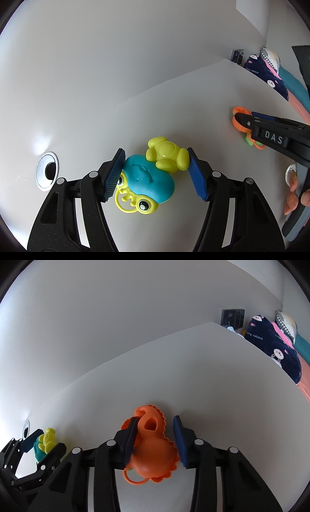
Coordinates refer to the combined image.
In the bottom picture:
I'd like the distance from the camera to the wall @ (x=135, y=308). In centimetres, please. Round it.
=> 18
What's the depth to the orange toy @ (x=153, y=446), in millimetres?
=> 85
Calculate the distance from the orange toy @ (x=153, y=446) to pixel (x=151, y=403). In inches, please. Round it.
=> 3
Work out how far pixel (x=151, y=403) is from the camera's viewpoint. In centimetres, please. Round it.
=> 15
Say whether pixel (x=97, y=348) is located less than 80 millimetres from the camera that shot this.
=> nope
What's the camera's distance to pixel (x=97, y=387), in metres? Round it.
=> 0.18
